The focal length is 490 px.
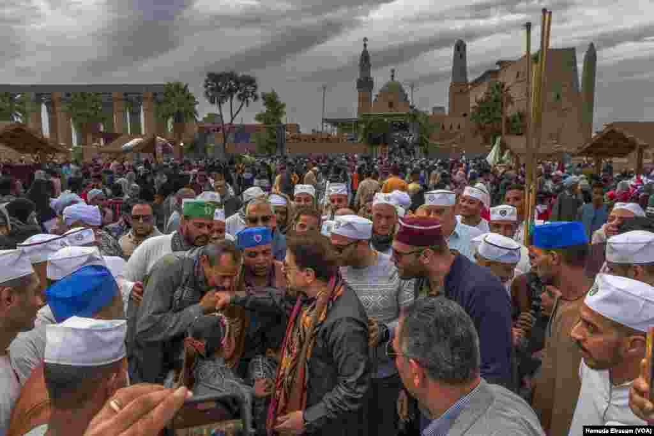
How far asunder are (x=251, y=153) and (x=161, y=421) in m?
69.8

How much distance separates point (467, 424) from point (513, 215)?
13.8ft

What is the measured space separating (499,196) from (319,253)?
9490 millimetres

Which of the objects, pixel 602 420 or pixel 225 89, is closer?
pixel 602 420

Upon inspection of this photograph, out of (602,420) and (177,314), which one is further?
(177,314)

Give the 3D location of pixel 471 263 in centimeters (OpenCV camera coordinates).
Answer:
(89, 28, 302)

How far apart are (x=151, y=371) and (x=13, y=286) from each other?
103 centimetres

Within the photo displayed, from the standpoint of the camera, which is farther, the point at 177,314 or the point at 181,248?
the point at 181,248

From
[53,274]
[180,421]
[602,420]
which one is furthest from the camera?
[53,274]

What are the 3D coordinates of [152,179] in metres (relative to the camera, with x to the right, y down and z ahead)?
(-5.59, -1.25, 15.78)

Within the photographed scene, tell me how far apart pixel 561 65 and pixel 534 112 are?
65129mm

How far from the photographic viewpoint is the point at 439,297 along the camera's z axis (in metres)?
1.99

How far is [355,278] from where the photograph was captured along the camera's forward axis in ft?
12.4

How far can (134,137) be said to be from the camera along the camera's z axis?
31734mm

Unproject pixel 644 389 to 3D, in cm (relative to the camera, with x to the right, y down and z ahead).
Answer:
(102, 55, 158)

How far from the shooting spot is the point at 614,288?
7.04ft

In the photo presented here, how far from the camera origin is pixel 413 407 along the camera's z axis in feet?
11.9

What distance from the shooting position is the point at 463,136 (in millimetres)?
79750

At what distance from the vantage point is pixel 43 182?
24.7ft

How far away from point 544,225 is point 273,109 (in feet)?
212

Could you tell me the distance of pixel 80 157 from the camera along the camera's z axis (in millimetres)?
52875

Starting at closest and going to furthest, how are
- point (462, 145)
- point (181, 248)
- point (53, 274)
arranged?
1. point (53, 274)
2. point (181, 248)
3. point (462, 145)

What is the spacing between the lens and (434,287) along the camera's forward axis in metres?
3.17
